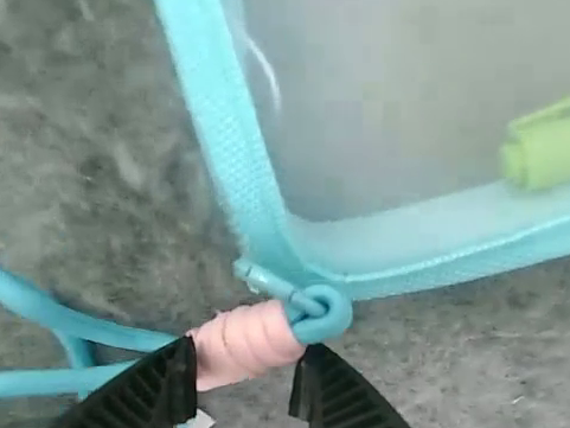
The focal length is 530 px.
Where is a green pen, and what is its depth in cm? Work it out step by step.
Location: (561, 136)
Endpoints: (550, 106), (568, 181)
Span in the image = sqrt((568 - 550)^2 + (181 - 106)^2) = 77 px
Real span: about 1.7 cm
Depth = focal length * real span / span in the image = 530 * 1.7 / 77 = 11.7 cm
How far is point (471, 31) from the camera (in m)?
0.112
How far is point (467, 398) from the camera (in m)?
0.144
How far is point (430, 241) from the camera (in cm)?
12.6
